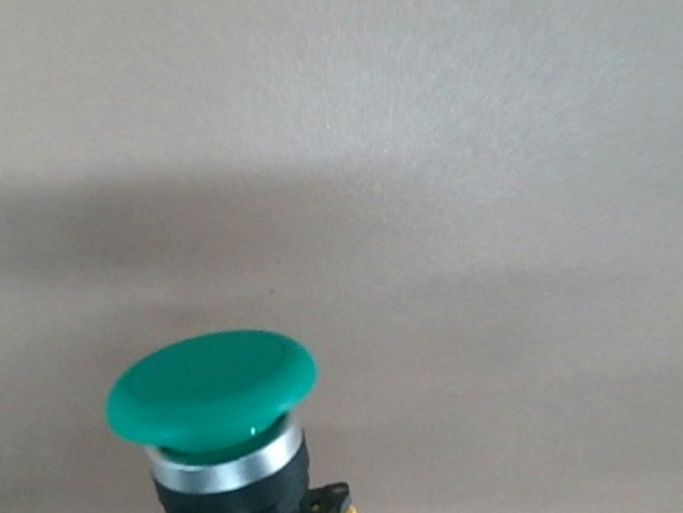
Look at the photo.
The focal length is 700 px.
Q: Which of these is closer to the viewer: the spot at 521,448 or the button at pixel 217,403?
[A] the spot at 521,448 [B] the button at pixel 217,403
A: [B]
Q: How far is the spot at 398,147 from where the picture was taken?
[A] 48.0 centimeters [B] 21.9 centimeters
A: [B]
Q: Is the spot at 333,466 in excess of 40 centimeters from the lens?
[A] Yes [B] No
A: [B]
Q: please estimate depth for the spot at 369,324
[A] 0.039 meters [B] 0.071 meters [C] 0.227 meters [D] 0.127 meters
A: [C]
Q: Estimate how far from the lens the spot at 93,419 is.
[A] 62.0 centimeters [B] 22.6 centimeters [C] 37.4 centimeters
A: [B]
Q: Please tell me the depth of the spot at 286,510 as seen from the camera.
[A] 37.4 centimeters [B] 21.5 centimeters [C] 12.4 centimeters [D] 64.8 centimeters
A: [C]
